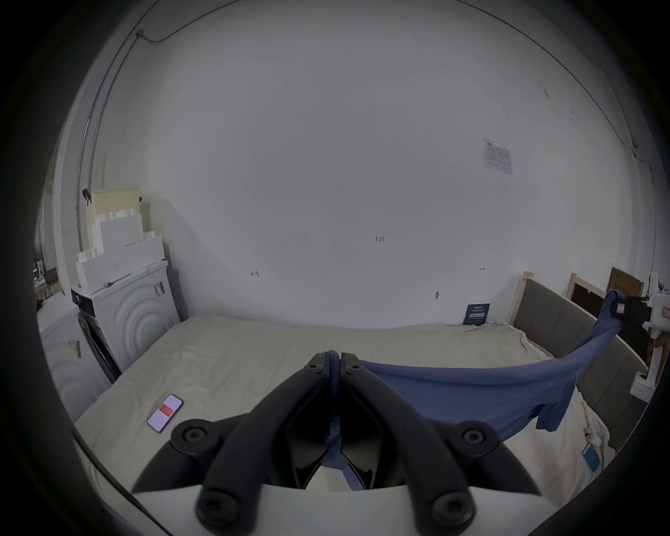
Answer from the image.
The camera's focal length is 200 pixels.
Q: depth from camera for the spot at pixel (x=495, y=239)
A) 58.5cm
B) 126.3cm
C) 85.9cm
D) 39.8cm
A: C
Q: The spot at pixel (x=334, y=318): more than 70cm from the lens or not?
A) Yes
B) No
A: A
Q: Is the spot at pixel (x=321, y=299) at a shallower depth than the spot at pixel (x=402, y=345)?
A) No
B) Yes
A: A
Q: Distance between the spot at pixel (x=321, y=299) and the spot at pixel (x=495, y=239) please
A) 103.0cm
B) 49.1cm
A: A
Q: Using depth, how far is the spot at pixel (x=432, y=133) from the spot at pixel (x=402, y=284)?
A) 78.2cm
B) 40.0cm
C) 153.2cm
A: A
